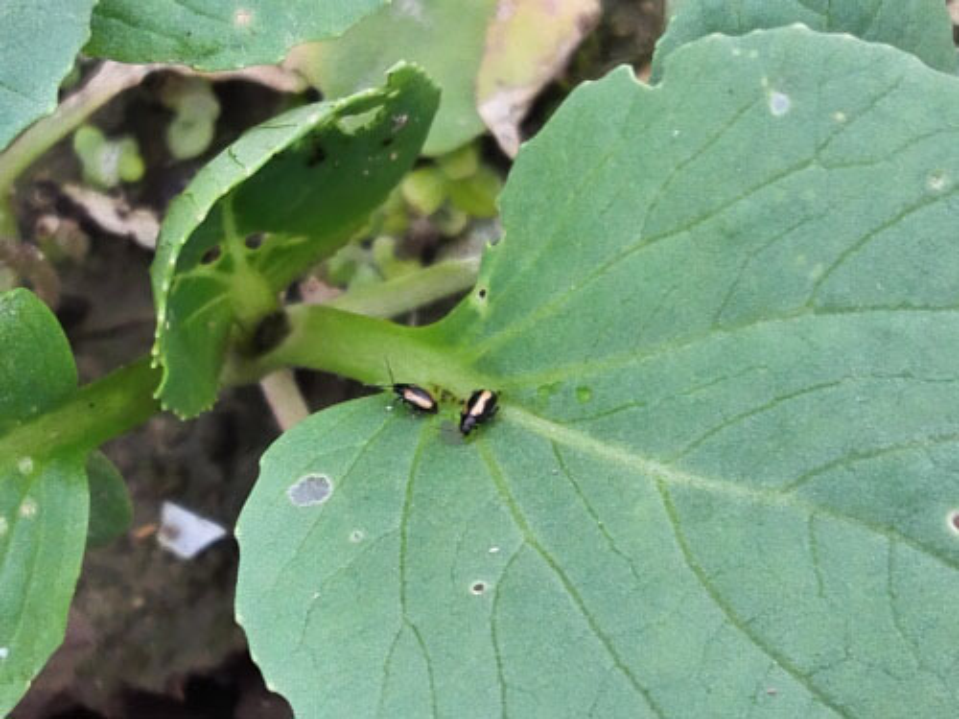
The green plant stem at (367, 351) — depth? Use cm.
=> 9 cm
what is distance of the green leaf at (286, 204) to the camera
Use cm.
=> 8 cm
